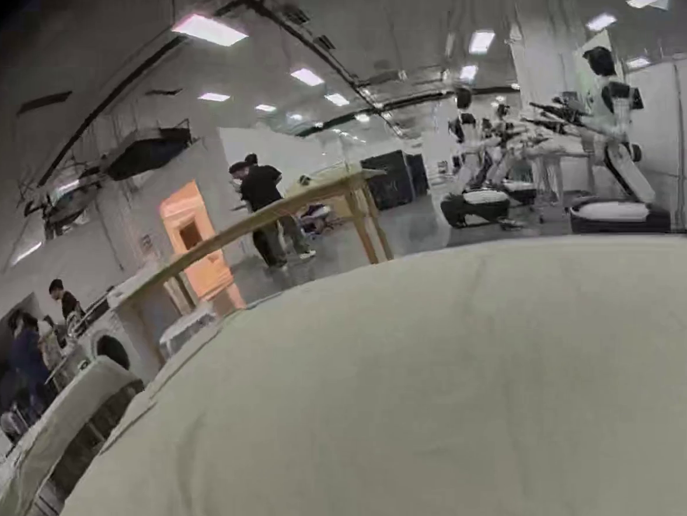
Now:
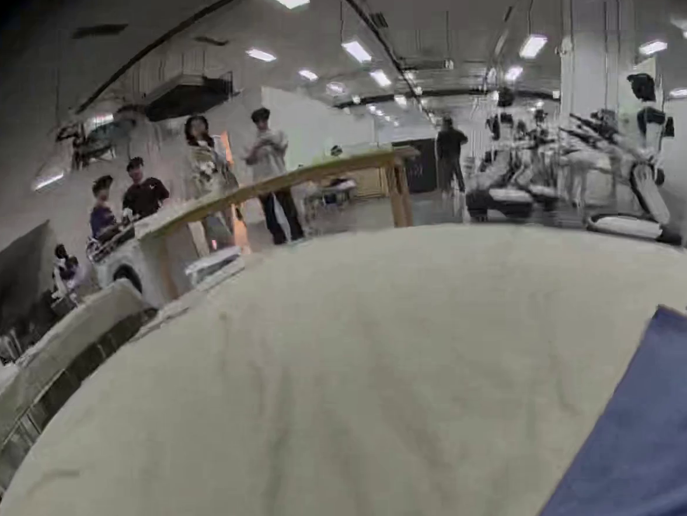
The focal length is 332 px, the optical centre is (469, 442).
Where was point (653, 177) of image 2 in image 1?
[629, 155]
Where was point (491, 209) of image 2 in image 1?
[468, 214]
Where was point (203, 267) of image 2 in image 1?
[176, 334]
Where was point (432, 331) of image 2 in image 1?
[370, 471]
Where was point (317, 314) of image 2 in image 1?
[256, 440]
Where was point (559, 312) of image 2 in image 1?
[531, 404]
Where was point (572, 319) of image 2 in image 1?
[548, 416]
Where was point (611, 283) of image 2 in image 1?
[600, 326]
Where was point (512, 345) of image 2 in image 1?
[465, 490]
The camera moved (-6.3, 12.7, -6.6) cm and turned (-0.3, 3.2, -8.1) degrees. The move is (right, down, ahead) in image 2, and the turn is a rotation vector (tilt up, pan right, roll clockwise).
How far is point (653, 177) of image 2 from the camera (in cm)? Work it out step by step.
Same point in image 1: (629, 155)
Lens distortion: too large to triangulate
Estimated depth ~ 164.0 cm
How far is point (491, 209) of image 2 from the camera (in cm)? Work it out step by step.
Same point in image 1: (468, 214)
Lens distortion: too large to triangulate
Estimated depth ~ 292.6 cm
